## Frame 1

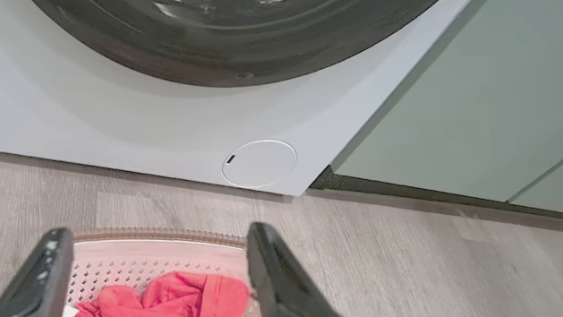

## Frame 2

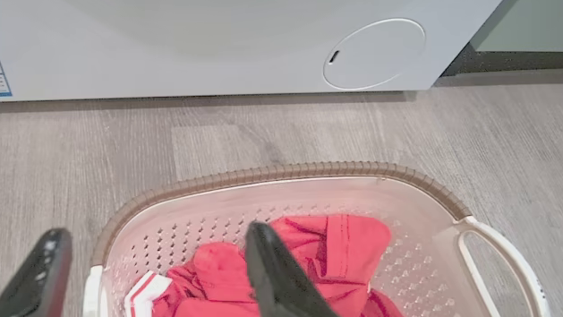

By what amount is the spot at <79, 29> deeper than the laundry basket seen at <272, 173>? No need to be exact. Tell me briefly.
The gap is 6 cm.
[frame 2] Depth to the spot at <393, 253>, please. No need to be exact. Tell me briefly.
About 43 cm.
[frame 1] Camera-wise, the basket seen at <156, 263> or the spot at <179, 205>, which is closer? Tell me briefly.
The basket seen at <156, 263>.
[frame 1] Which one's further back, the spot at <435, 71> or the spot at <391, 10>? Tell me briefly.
The spot at <435, 71> is further.
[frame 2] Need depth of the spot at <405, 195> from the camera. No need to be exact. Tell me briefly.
Approximately 40 cm.
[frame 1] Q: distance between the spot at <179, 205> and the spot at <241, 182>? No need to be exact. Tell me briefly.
About 11 cm, straight-line.
